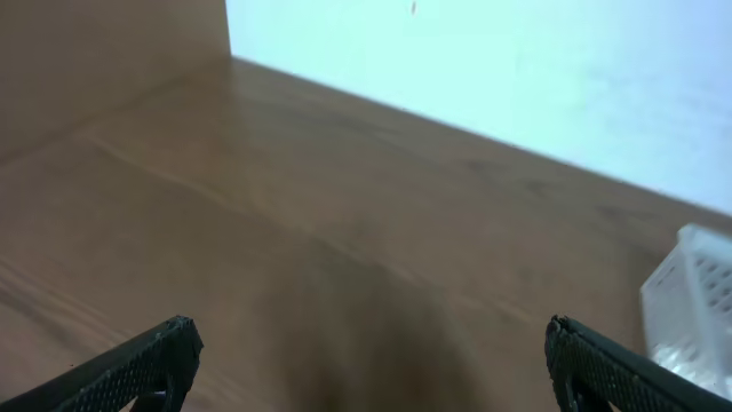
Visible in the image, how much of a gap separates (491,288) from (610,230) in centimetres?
22.3

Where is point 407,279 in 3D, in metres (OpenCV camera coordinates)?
(0.041, 0.078, 0.395)

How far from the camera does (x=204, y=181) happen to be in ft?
1.523

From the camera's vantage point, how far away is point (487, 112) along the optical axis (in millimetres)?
614

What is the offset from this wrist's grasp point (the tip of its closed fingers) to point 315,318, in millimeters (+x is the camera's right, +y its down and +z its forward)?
(-49, 72, 253)

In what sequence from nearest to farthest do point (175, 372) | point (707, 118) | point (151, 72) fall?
point (175, 372) → point (707, 118) → point (151, 72)

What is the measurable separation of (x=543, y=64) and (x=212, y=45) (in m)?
0.574

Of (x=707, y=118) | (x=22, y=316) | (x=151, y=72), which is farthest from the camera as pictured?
(x=151, y=72)

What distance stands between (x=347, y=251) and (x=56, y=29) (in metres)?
0.446

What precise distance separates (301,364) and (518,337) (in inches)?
8.23

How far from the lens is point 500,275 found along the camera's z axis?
415 mm

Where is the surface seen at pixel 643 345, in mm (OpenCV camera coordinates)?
(279, 141, 373)

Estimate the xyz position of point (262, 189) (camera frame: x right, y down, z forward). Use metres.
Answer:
(-0.134, -0.021, 0.467)

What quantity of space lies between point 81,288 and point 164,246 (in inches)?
3.04

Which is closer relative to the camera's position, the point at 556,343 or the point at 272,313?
the point at 556,343

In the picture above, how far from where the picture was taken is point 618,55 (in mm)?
498

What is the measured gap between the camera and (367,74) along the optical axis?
655 millimetres

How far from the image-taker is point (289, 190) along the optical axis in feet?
1.549

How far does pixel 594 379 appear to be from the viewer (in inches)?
2.97

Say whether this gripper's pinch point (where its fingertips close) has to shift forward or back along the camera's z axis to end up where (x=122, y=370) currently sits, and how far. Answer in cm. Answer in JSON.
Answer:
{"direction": "back", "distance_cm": 2.6}

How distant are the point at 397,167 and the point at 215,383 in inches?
13.93

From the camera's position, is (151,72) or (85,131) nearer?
(85,131)

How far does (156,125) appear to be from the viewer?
539mm

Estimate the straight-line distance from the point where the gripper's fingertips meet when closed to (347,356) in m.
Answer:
0.251

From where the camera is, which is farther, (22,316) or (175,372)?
(22,316)

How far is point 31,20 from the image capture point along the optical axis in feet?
1.386

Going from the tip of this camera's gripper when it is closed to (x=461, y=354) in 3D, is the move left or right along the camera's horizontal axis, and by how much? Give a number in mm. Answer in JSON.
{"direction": "right", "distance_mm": 86}
